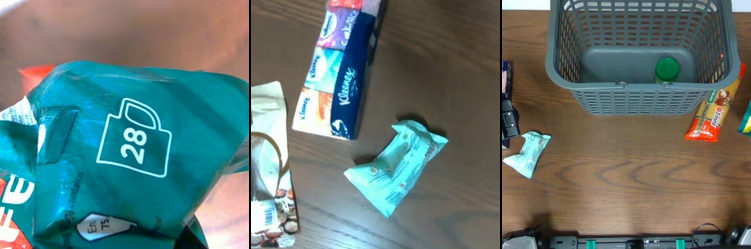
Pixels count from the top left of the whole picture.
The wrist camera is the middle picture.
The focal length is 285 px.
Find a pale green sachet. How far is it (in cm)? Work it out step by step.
Location: (396, 165)
Edges: (364, 196), (430, 131)
Size in pixels = sqrt((430 - 364)**2 + (196 - 131)**2) = 93 px
Real size ~ 11.9 cm
Distance = focal length * real size / size in pixels = 285 * 11.9 / 93 = 36.5 cm
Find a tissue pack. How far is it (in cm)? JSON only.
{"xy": [343, 63], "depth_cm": 33.9}
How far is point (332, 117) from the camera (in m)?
0.340
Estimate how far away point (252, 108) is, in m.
0.380
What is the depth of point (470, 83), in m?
0.393
